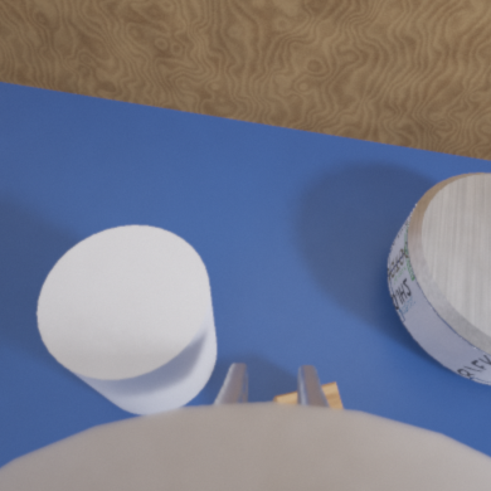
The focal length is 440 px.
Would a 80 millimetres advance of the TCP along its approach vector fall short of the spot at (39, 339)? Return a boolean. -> False
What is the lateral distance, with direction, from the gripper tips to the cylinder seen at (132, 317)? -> 37 millimetres left
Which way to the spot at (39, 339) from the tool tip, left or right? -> Left
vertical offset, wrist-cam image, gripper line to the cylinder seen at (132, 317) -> 17 millimetres up
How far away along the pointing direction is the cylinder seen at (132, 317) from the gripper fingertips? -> 10 millimetres
